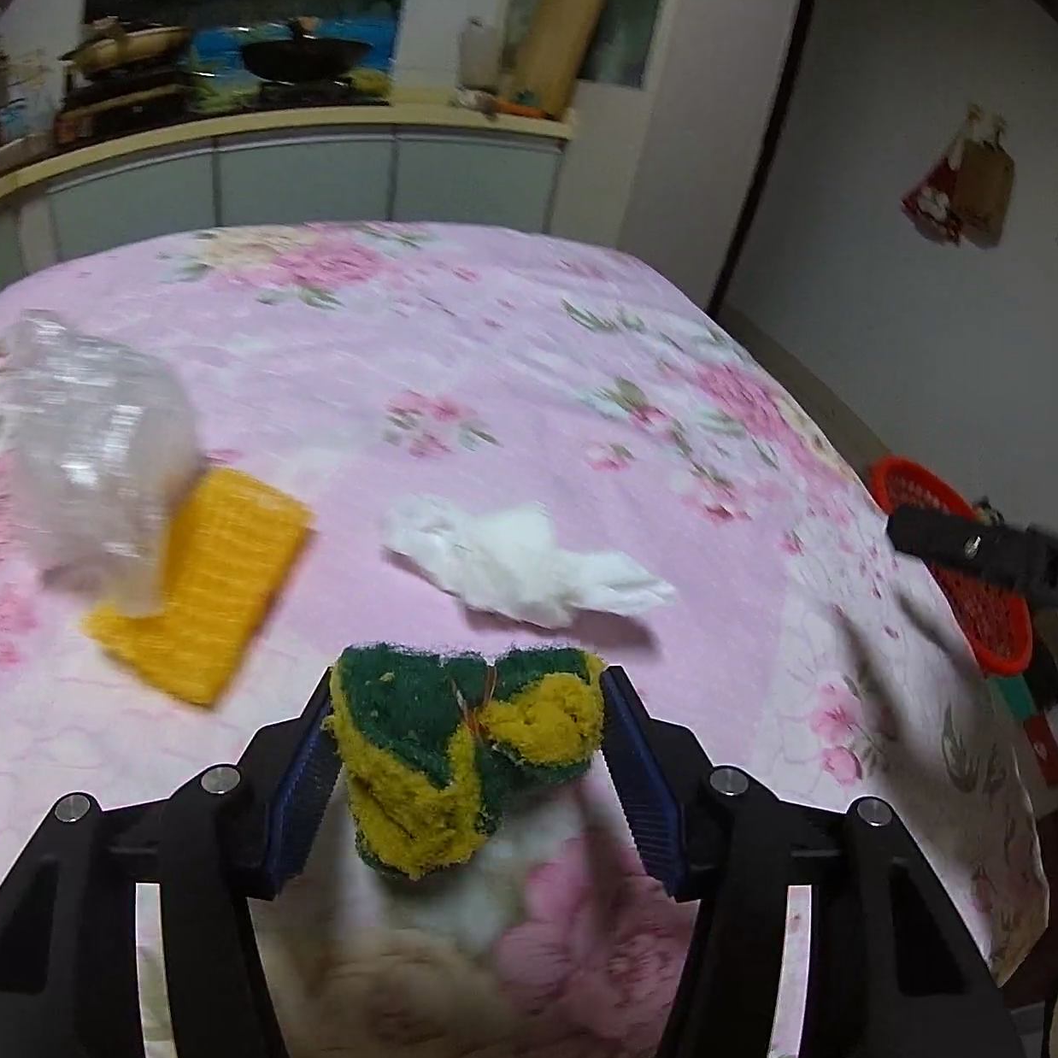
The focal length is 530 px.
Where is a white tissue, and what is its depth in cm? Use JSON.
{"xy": [506, 563], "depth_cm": 16.2}
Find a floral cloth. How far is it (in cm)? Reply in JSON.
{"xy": [359, 367], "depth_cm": 25.3}
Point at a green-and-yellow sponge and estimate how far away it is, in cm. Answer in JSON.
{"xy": [439, 740], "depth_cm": 9.0}
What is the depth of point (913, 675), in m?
0.168
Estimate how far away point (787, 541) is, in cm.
21.2
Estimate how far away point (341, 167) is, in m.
0.829
